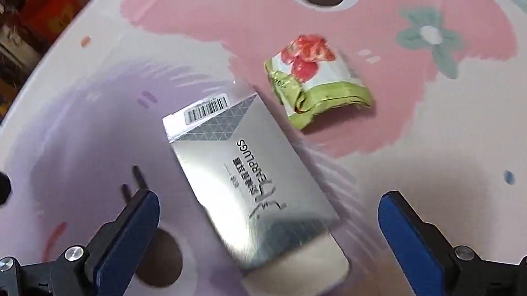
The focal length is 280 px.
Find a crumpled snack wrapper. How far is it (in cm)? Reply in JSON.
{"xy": [315, 79], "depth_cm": 16.5}
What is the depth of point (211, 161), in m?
0.155
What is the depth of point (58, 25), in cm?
105.5
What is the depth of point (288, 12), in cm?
21.0
